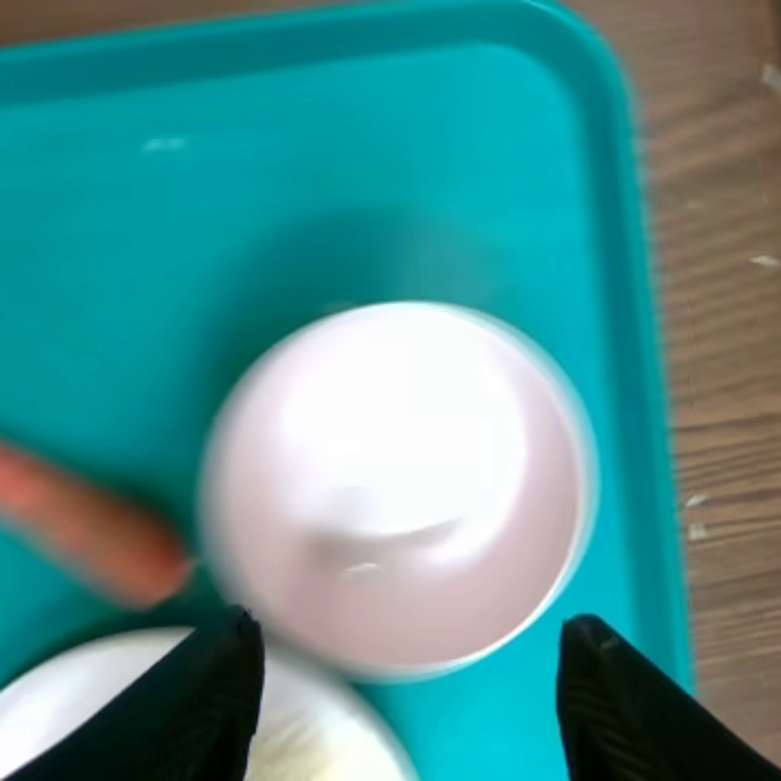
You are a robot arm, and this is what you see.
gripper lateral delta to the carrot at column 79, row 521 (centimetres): left by 11.5
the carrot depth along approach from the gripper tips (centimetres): 12.8
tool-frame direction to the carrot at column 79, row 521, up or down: down
